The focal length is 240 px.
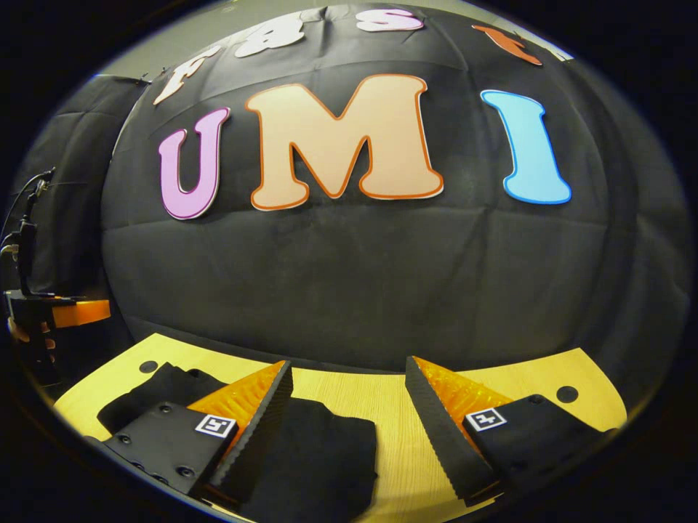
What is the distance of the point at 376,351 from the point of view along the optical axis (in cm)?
44.2

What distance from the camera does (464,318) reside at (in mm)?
399

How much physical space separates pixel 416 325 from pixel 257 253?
348 mm

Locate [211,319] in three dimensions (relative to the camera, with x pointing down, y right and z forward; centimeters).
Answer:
(15.8, -34.4, 51.2)

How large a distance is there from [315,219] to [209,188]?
269mm

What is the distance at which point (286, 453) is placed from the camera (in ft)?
0.607

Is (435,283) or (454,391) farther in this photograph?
(435,283)

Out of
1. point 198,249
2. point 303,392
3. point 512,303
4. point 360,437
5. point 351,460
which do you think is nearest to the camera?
point 351,460

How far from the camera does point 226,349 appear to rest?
50.5cm

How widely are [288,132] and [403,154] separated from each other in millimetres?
217

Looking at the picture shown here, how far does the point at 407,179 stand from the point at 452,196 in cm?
8.4

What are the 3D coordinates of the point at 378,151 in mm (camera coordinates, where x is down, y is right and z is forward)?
(-220, 52, 377)

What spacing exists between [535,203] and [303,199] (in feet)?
1.437

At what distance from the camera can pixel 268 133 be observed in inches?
15.23

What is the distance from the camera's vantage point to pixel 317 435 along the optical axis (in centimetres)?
22.0

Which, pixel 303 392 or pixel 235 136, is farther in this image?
pixel 235 136

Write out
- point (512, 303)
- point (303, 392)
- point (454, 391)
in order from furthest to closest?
1. point (512, 303)
2. point (303, 392)
3. point (454, 391)

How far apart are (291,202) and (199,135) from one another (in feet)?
1.146

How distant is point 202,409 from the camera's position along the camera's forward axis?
0.232 ft

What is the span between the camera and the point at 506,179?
347 mm

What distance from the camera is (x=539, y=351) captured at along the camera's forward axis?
37.0cm

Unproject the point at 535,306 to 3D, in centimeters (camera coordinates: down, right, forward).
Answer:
(8.8, 37.5, 36.4)

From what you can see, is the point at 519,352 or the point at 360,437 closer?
the point at 360,437
